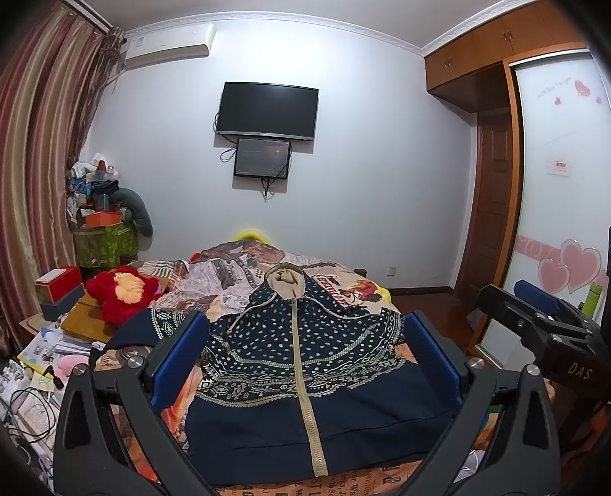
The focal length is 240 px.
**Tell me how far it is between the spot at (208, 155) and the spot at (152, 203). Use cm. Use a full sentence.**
In the real scene, the spot at (208, 155) and the spot at (152, 203) are separated by 60.5 cm, point to point.

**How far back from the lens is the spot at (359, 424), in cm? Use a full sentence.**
Seen from the camera, the spot at (359, 424) lies at a depth of 23.0 cm.

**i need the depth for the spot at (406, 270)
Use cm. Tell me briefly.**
The spot at (406, 270) sits 210.6 cm from the camera.

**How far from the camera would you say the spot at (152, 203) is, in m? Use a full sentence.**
The spot at (152, 203) has a depth from the camera of 1.566 m.

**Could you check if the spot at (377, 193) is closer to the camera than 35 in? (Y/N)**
N

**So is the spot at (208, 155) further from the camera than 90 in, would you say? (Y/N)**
N

